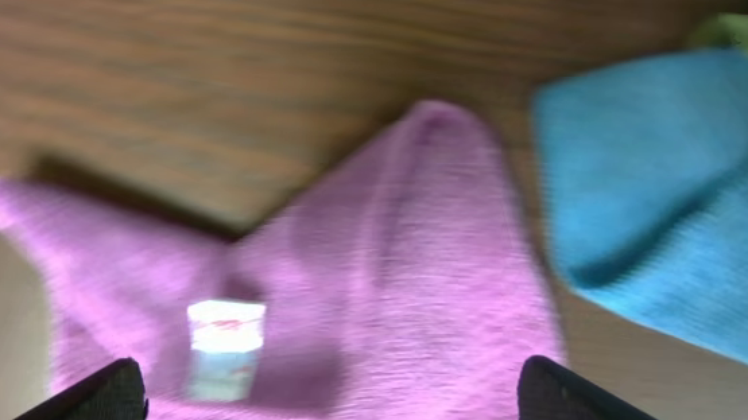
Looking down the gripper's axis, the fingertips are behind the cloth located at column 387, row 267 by 9.1 centimeters.
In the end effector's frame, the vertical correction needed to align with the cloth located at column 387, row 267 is 2.0 centimeters down.
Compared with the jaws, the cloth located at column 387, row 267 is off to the right.
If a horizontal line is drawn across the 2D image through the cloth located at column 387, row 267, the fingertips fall below it.
